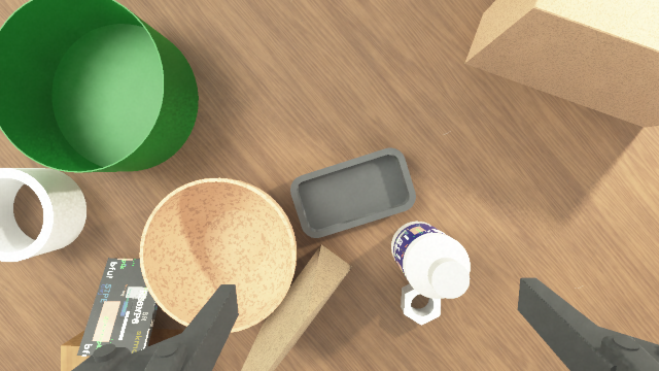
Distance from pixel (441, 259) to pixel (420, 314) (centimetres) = 12.6
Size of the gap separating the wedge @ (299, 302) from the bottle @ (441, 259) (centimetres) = 4.8
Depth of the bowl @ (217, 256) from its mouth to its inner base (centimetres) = 6.5
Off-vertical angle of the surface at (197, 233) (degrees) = 53
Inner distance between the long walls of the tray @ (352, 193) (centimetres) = 5.6
